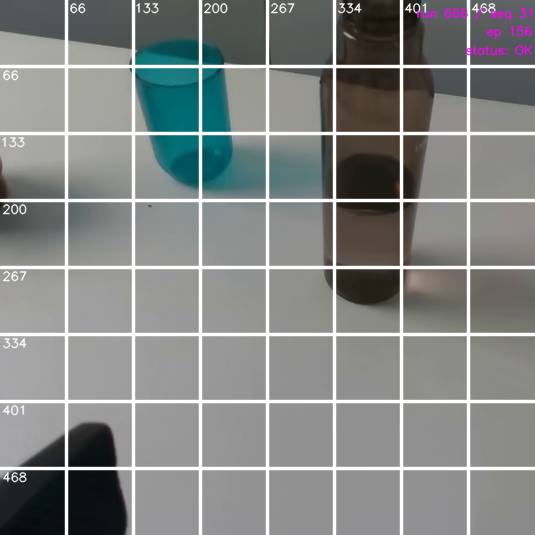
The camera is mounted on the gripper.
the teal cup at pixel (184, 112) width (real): 7 centimeters.
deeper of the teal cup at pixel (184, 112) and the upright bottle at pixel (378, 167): The teal cup.
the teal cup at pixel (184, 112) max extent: 12 centimeters.
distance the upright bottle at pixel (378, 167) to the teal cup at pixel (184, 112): 20 centimeters.
